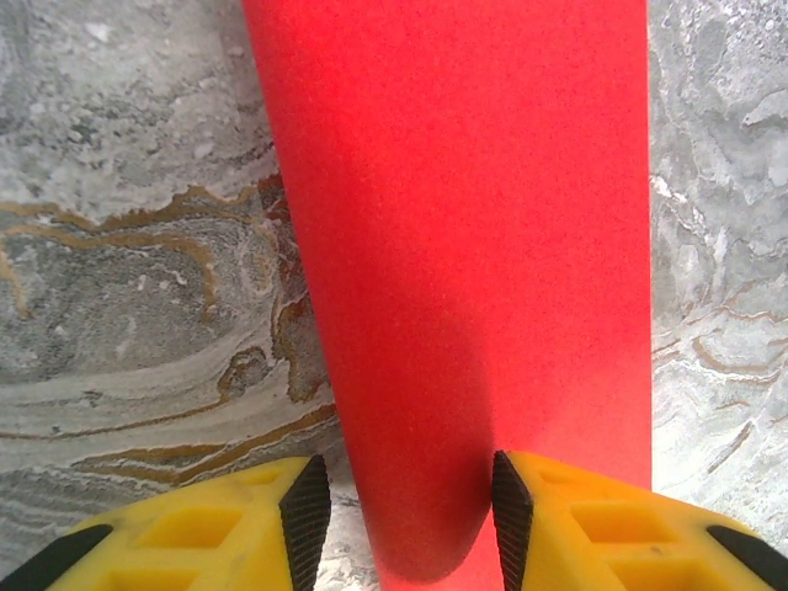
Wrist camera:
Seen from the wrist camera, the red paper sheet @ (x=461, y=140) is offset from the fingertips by 0.009 metres right.
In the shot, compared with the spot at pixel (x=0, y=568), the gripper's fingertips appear higher.
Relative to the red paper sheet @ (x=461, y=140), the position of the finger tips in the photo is lower.
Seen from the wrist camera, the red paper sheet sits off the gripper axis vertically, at 0.060 metres up.
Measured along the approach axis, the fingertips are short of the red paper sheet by 0.018 metres.
